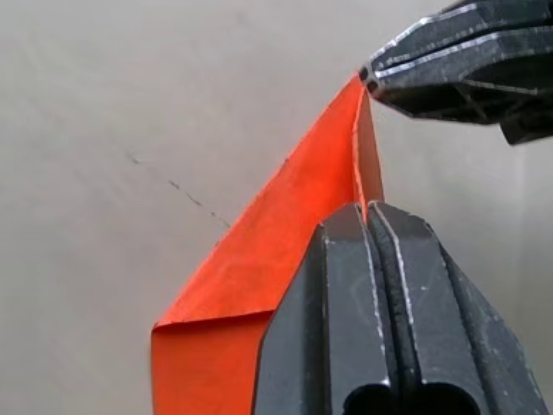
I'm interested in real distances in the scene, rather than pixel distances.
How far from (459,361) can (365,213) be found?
40mm

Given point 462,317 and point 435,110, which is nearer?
point 462,317

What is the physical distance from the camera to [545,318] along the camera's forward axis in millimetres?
223

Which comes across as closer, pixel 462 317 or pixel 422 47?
pixel 462 317

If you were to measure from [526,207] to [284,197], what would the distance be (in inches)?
6.24

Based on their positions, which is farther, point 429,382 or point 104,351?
point 104,351

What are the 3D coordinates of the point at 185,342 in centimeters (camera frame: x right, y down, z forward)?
(-1.9, 2.8, 12.1)

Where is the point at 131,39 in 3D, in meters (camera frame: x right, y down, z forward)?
(-0.040, -0.047, 0.159)

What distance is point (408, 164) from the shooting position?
0.21 m

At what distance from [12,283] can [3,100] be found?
43 mm

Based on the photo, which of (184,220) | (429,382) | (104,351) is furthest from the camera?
(184,220)

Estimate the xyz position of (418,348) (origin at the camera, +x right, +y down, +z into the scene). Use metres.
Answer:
(0.016, 0.016, 0.062)

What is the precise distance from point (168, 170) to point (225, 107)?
0.109ft

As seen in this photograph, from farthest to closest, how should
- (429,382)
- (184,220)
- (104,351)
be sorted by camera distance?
(184,220) > (104,351) > (429,382)

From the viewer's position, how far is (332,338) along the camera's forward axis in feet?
0.21

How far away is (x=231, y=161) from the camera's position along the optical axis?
159 millimetres

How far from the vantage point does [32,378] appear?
105mm

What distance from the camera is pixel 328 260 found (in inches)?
2.86

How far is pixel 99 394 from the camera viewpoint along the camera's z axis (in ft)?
0.36

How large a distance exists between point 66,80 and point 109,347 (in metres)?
0.07

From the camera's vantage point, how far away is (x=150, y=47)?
162 millimetres

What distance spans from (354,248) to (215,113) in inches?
3.97

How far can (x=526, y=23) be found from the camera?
0.438 ft
